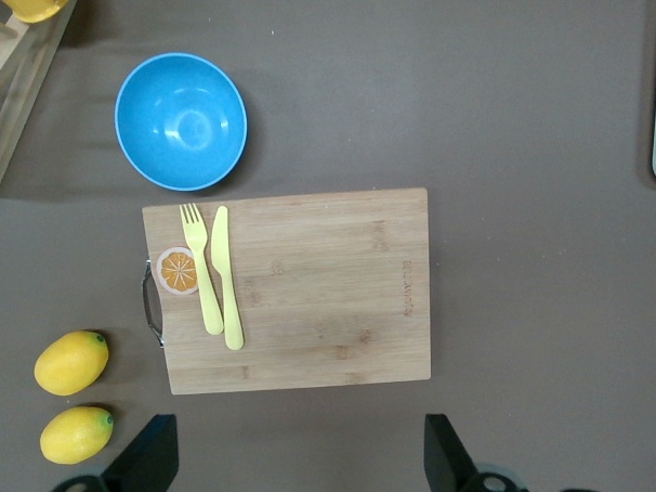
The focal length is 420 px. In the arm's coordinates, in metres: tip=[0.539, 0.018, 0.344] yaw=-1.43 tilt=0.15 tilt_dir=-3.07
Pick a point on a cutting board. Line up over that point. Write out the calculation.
Cutting board: pixel (330, 266)
Spot straight below the gripper: (322, 251)
Offset right in the image: about 0.009 m
Offset up in the image: about -0.019 m
Image right, in the arm's axes = (cos(yaw), sin(yaw)) = (cos(-1.43), sin(-1.43)) = (0.140, -0.990)
Image up, in the arm's axes = (-sin(yaw), cos(yaw)) = (0.990, 0.140)
Move = offset right * image right + offset up * image up = 0.009 * (0.140, -0.990) + (-0.019) * (0.990, 0.140) = (-0.018, -0.012) m
New position = tip + move = (0.539, 0.018) + (-0.018, -0.012) = (0.521, 0.006) m
Length of the move = sqrt((-0.018)^2 + (-0.012)^2) = 0.022 m
Already lined up (within 0.02 m)? 0.022 >= 0.02, so no
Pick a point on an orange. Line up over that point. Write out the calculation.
Orange: pixel (176, 271)
Spot straight below the gripper: (322, 251)
Offset right in the image: about -0.170 m
Offset up in the image: about -0.019 m
Image right, in the arm's axes = (cos(yaw), sin(yaw)) = (cos(-1.43), sin(-1.43)) = (0.140, -0.990)
Image up, in the arm's axes = (-sin(yaw), cos(yaw)) = (0.990, 0.140)
Move = offset right * image right + offset up * image up = -0.170 * (0.140, -0.990) + (-0.019) * (0.990, 0.140) = (-0.043, 0.166) m
New position = tip + move = (0.539, 0.018) + (-0.043, 0.166) = (0.496, 0.184) m
Length of the move = sqrt((-0.043)^2 + 0.166^2) = 0.171 m
Already lined up (within 0.02 m)? 0.171 >= 0.02, so no
